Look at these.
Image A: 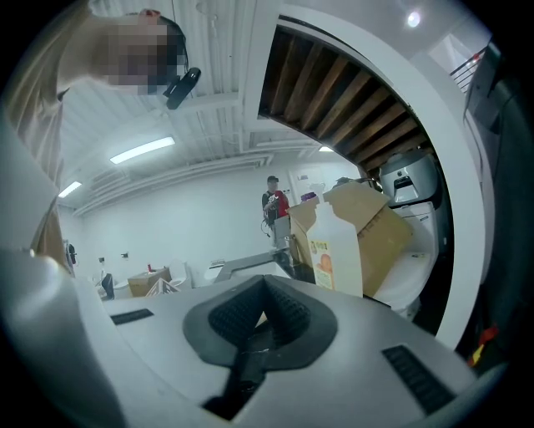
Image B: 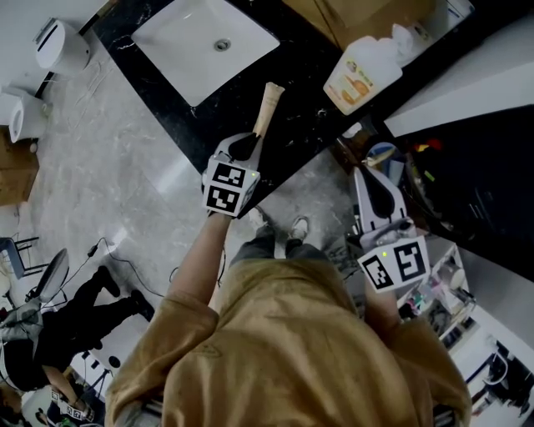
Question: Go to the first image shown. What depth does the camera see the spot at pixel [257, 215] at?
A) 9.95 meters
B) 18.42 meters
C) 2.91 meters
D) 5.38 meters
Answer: C) 2.91 meters

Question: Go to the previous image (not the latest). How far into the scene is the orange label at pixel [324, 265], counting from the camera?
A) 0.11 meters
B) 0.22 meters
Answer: B) 0.22 meters

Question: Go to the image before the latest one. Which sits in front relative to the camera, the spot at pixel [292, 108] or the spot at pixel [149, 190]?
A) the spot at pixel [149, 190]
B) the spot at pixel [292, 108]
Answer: B) the spot at pixel [292, 108]

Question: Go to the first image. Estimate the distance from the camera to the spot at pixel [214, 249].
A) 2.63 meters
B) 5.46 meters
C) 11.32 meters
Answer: A) 2.63 meters

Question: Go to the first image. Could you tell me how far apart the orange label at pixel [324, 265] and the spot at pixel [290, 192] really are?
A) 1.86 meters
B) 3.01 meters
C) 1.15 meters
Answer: B) 3.01 meters

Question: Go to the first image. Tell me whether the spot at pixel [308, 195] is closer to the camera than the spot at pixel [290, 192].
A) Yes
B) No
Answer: A) Yes

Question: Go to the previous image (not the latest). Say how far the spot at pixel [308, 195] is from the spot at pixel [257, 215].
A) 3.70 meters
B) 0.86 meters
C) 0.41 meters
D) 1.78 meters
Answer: D) 1.78 meters

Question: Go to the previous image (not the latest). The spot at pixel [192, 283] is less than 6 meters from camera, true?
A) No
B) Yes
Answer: B) Yes

